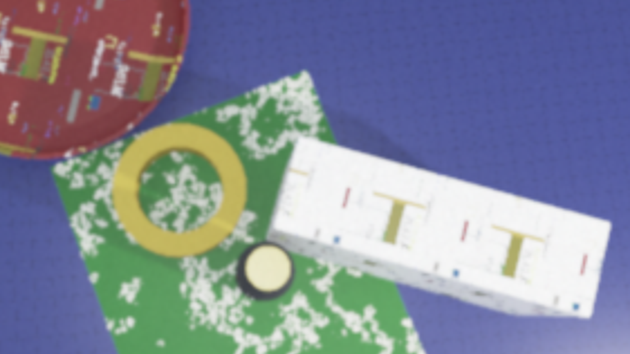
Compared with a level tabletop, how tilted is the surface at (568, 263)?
~0 degrees
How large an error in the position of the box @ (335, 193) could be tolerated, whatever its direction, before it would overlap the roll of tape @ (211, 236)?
~2.7 cm
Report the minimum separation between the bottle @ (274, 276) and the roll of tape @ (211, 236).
~2.2 cm
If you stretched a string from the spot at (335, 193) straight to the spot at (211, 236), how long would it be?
~15.5 cm
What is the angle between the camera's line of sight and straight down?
~11 degrees
